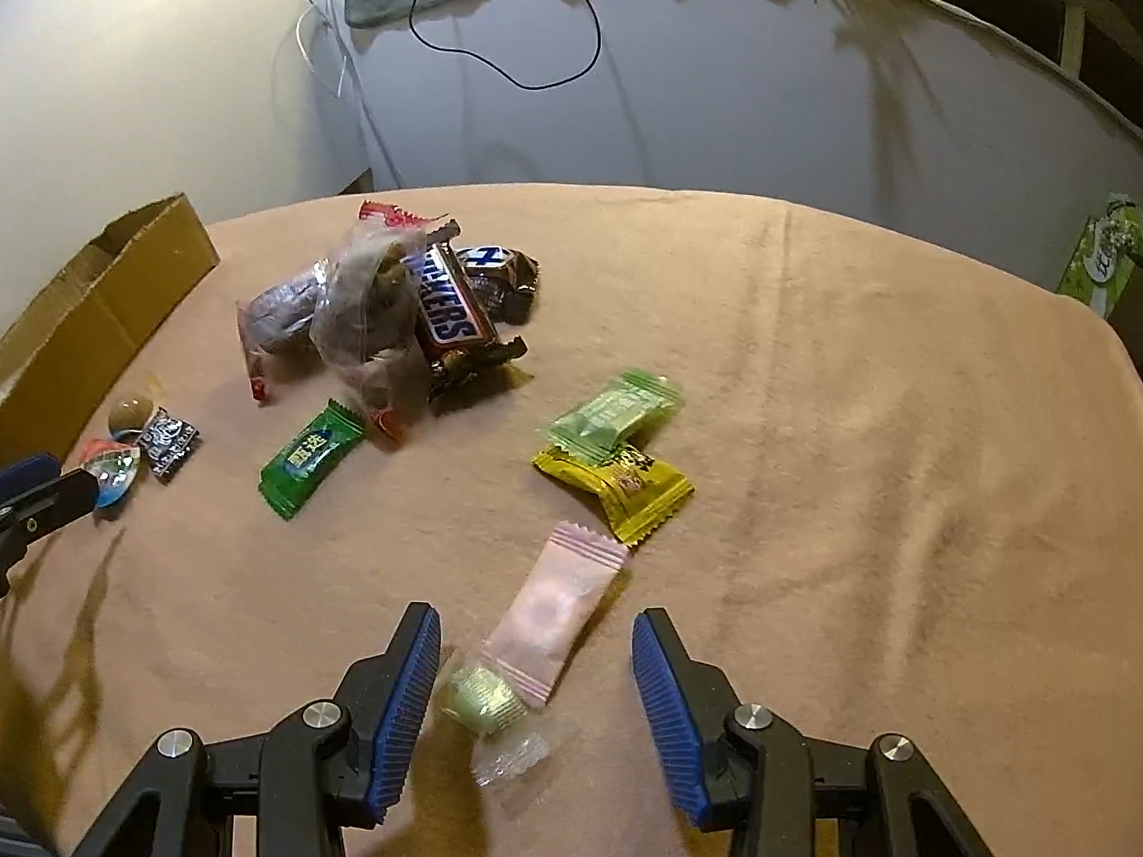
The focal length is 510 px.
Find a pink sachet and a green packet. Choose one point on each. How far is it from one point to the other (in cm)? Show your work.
Pink sachet: pixel (576, 566), depth ≈ 13.5 cm
Green packet: pixel (302, 465), depth ≈ 17.1 cm
Offset across the image ≈ 9.9 cm
Depth offset = 17.1 − 13.5 = 3.6 cm
Distance = √(offset across the image² + depth offset²) = √(9.9² + 3.6²) = 10.5 cm
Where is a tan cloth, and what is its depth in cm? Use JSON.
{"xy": [929, 532], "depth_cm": 12.3}
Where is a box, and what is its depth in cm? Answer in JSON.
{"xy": [168, 249], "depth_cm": 25.1}
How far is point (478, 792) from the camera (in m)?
0.110
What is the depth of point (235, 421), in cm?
19.7
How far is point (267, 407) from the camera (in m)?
0.199
